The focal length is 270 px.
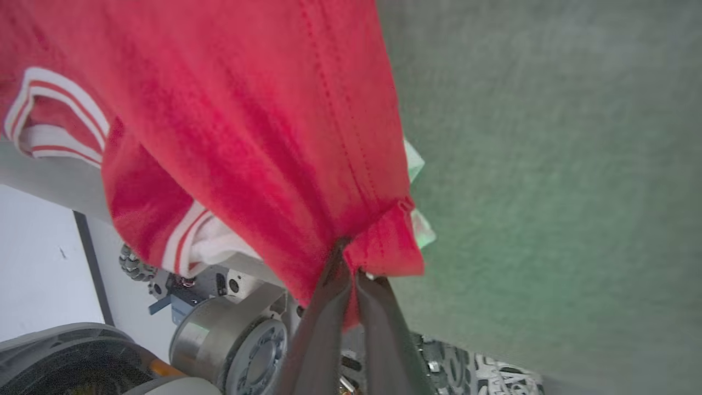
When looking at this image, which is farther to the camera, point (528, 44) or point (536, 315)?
point (536, 315)

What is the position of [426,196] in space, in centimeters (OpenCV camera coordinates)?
(2.9, 0.0, 10.3)

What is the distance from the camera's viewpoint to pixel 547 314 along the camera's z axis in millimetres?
103

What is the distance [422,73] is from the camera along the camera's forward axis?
86mm

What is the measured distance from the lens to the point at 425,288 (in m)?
0.12

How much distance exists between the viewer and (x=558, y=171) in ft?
0.27

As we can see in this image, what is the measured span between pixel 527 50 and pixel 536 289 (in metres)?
0.08

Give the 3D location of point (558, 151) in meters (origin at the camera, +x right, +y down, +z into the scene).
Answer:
(0.063, -0.014, 0.081)

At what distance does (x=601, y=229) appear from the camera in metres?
0.09

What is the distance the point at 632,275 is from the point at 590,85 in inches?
2.60

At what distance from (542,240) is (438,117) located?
57 millimetres

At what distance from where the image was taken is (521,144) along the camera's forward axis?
8.3 centimetres

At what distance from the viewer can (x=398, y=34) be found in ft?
0.28

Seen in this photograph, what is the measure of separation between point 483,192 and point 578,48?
0.157 feet

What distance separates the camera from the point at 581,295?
9.6 cm

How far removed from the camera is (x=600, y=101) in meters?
0.07

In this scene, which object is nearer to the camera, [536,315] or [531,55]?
[531,55]

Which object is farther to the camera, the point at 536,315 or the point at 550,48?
the point at 536,315

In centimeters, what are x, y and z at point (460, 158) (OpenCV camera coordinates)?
(3.7, -1.3, 9.2)

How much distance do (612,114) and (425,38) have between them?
57 millimetres

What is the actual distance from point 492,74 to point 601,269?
3.03 inches
